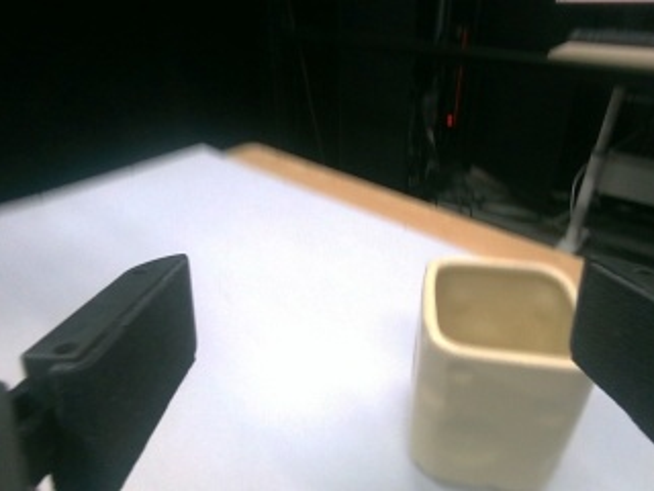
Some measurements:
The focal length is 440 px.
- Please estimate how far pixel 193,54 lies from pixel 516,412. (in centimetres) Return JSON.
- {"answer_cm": 139.8}
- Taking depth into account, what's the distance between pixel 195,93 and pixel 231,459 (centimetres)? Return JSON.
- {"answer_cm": 131.1}
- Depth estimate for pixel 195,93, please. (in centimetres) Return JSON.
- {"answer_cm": 137.8}
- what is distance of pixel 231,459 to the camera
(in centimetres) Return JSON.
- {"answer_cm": 26.7}
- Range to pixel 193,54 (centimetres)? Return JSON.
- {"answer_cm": 134.0}
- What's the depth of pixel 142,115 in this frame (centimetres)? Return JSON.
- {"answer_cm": 127.4}
